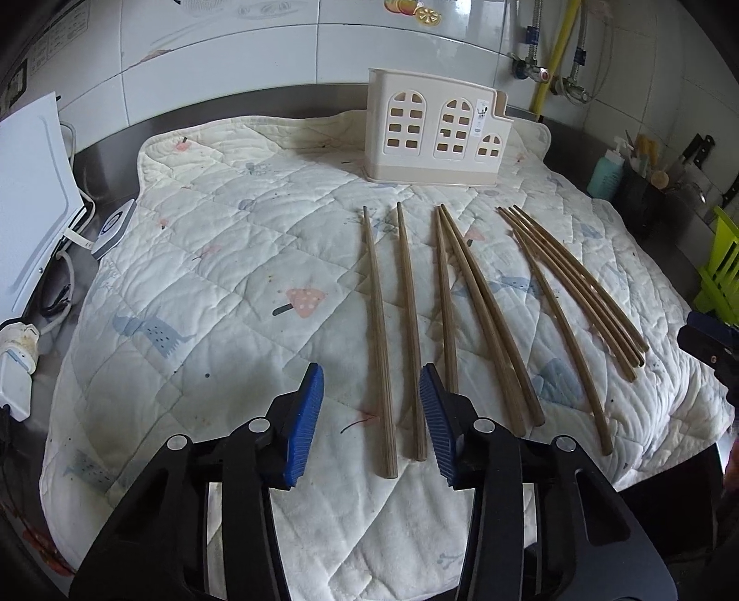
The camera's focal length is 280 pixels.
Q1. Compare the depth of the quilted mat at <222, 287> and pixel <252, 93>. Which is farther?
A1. Pixel <252, 93>

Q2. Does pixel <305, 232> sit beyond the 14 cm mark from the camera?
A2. Yes

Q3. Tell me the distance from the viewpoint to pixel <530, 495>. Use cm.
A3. Approximately 10.6 cm

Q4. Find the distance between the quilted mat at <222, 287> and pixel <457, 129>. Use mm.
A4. Approximately 304 mm

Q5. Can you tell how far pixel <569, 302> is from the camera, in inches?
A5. Approximately 8.3 in

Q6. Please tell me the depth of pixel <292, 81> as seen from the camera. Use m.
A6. Approximately 0.333 m

